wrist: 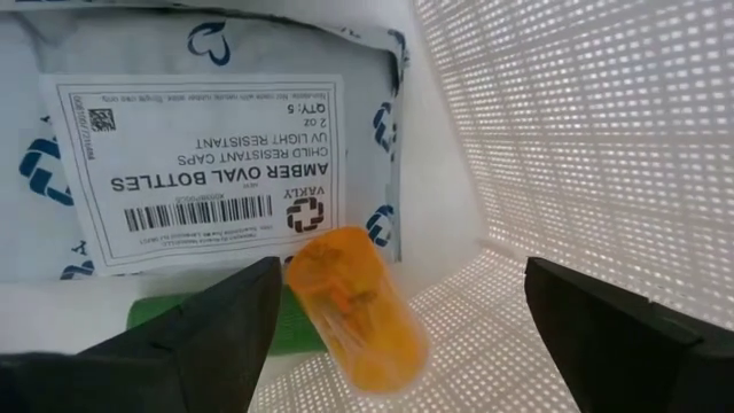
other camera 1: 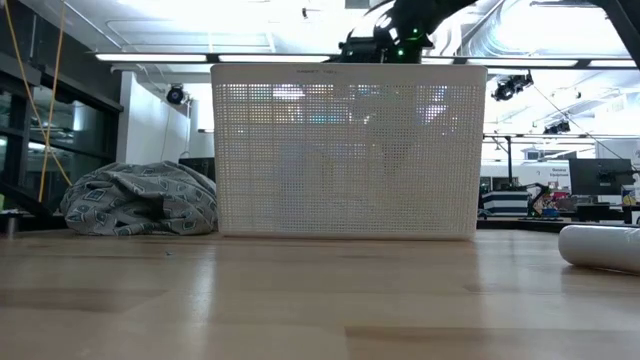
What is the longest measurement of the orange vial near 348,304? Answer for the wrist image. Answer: 7.6 centimetres
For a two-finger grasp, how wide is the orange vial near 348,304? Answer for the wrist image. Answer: 3.8 centimetres
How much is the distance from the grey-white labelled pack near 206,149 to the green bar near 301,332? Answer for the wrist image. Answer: 9.5 centimetres
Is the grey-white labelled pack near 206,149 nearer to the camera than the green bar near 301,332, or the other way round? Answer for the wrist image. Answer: the grey-white labelled pack
